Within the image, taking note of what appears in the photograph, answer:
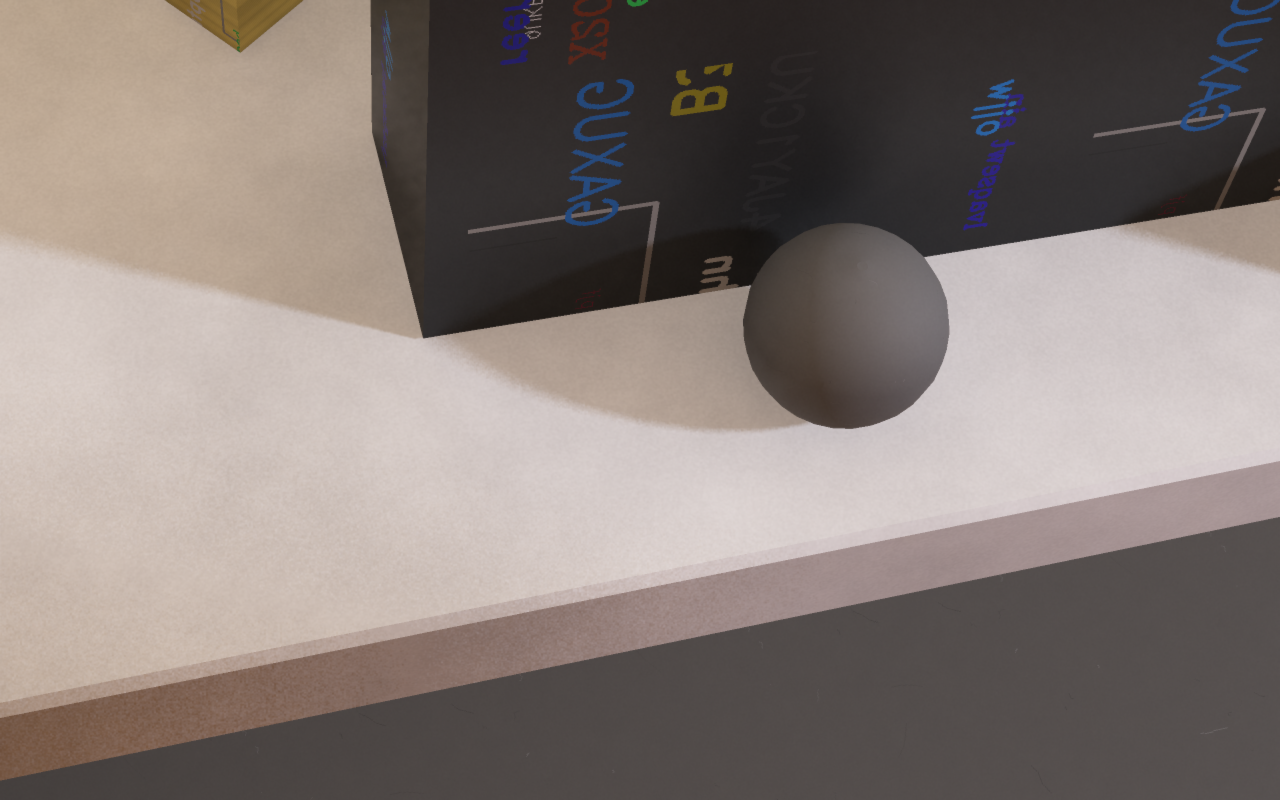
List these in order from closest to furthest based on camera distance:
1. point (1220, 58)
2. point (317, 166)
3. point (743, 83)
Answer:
point (743, 83) → point (1220, 58) → point (317, 166)

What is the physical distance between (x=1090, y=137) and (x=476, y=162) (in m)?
0.127

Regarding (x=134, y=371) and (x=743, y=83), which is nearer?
(x=743, y=83)

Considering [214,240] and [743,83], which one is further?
[214,240]

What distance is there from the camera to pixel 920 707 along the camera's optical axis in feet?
4.540

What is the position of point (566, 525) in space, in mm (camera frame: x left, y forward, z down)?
(14, 473, 24)

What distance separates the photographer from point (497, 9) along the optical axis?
41.4 cm

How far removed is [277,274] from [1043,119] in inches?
6.12

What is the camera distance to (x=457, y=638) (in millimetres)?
466

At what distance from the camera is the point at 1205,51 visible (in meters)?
0.476

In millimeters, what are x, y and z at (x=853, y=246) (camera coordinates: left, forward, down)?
(-40, 465, -29)

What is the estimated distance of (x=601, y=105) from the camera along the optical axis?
1.453 ft

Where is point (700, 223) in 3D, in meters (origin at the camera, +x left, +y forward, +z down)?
(-0.012, 0.482, -0.034)

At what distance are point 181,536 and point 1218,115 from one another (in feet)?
0.724

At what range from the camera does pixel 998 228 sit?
511 millimetres

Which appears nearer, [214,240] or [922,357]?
[922,357]

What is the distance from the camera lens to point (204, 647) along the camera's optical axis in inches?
17.82

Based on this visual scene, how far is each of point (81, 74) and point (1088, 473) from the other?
22.5cm

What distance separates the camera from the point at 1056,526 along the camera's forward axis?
49.5cm

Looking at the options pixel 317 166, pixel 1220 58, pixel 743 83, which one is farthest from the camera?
pixel 317 166

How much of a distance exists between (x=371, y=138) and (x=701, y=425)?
0.315 feet

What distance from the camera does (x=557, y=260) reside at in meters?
0.481

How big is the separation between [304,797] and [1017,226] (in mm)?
887
